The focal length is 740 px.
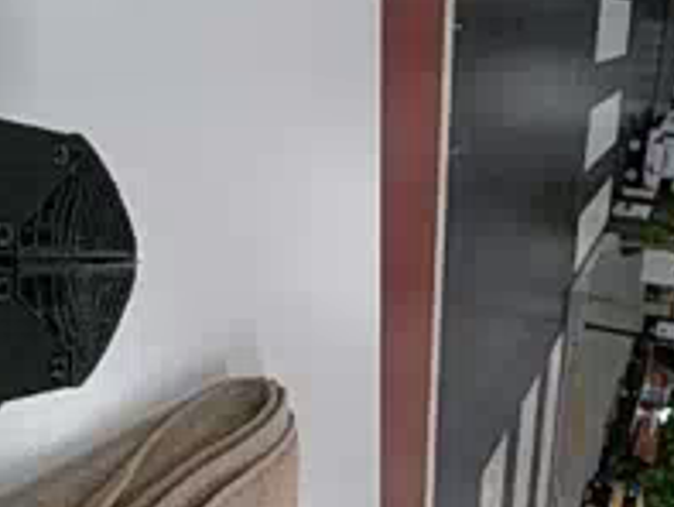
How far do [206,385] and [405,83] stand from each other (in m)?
2.379

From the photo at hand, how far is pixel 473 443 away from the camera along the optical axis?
412.5cm

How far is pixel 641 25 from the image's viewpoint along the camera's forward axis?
8170 mm

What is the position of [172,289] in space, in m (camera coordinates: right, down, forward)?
(-0.075, 0.017, 0.349)

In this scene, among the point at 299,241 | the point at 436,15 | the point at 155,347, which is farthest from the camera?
the point at 436,15

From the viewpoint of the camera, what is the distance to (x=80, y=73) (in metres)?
0.283

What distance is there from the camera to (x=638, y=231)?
326.32 inches

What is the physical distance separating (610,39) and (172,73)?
699.8 cm

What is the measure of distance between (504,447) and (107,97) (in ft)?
16.012

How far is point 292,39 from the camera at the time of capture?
407 millimetres

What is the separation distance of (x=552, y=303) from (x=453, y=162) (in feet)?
9.622

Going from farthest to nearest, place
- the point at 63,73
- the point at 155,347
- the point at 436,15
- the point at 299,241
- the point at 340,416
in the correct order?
the point at 436,15
the point at 340,416
the point at 299,241
the point at 155,347
the point at 63,73

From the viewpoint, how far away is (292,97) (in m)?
0.415

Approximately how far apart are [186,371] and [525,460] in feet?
18.198

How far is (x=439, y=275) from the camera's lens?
3.246 meters

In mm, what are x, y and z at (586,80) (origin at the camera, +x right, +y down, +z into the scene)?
(2007, -1387, 5840)

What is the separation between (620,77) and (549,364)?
3.367 m

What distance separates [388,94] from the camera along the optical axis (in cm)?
253.6

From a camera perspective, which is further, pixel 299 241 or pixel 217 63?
pixel 299 241

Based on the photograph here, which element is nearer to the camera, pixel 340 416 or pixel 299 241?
pixel 299 241

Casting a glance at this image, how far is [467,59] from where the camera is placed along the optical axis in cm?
320.7

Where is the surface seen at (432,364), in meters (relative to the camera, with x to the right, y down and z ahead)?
(0.440, 0.506, 3.351)

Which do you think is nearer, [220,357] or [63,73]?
[63,73]
